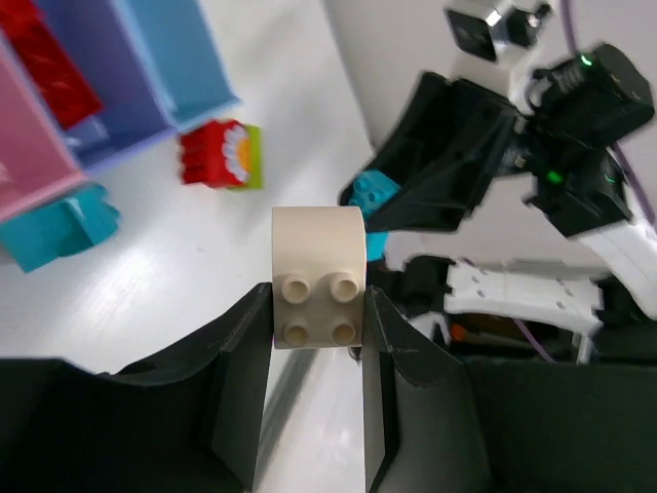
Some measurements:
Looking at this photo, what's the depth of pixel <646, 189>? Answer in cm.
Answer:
Maybe 65.9 centimeters.
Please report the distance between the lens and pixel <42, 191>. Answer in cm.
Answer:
Approximately 19.9 centimeters.
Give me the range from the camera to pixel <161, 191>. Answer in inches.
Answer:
Roughly 13.7 inches from the viewpoint.
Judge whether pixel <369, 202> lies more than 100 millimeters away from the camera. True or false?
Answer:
True.
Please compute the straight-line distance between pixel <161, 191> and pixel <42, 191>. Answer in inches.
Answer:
Roughly 5.9 inches.
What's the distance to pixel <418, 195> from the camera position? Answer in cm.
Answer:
I'd estimate 29.1 centimeters.
